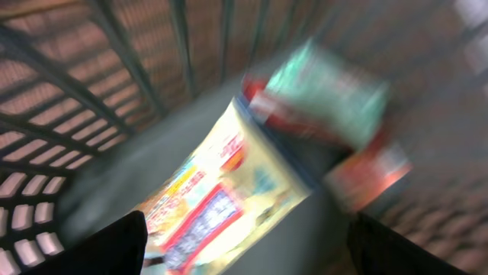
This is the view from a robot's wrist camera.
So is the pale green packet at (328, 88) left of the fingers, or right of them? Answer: right
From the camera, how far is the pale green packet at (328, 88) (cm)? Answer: 28.4
